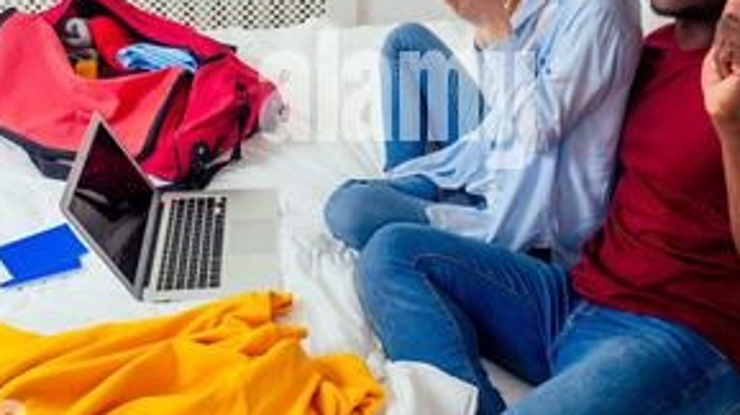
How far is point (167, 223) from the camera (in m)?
1.360
